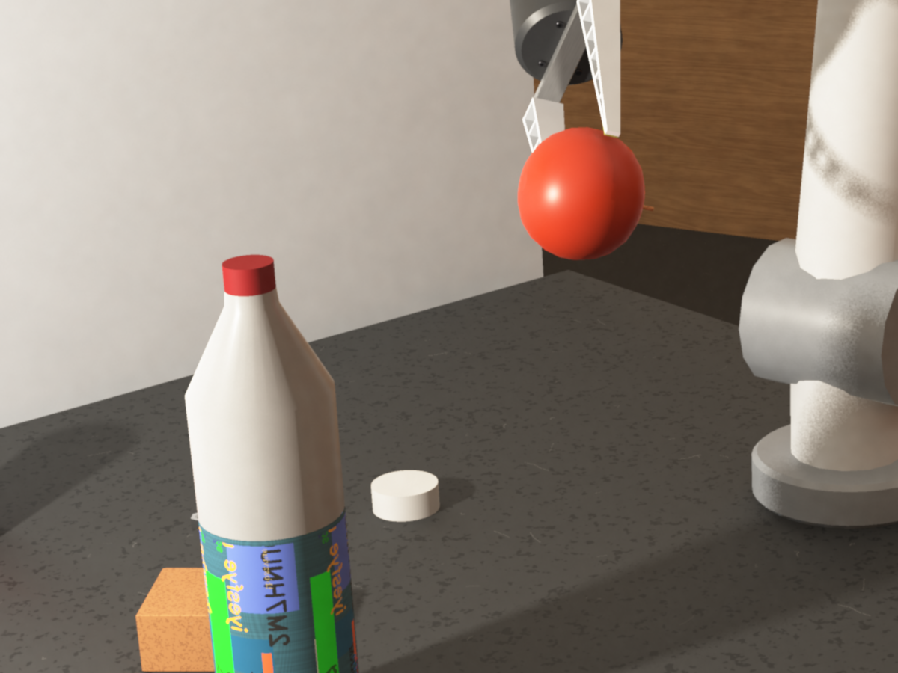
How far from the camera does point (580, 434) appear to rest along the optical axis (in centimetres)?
179.3

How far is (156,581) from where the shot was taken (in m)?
1.471

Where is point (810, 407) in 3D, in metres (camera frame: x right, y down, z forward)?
(0.269, 0.053, 1.596)

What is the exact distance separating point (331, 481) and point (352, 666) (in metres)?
0.125

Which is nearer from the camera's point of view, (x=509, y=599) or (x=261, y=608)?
(x=261, y=608)

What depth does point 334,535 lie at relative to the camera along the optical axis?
127.0cm

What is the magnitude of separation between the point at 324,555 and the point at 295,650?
0.195ft

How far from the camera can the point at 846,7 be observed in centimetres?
152.9

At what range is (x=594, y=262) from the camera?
5125mm

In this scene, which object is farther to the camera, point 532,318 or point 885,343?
point 532,318

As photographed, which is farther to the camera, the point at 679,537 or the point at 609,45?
the point at 679,537

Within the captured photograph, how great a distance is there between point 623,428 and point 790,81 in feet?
11.105

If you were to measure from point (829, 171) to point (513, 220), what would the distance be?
0.732 m

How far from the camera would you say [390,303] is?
218.5 centimetres

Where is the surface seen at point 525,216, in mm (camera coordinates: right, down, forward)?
(46, -73, 1300)

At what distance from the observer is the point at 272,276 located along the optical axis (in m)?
1.235

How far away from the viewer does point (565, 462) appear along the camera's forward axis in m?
1.738

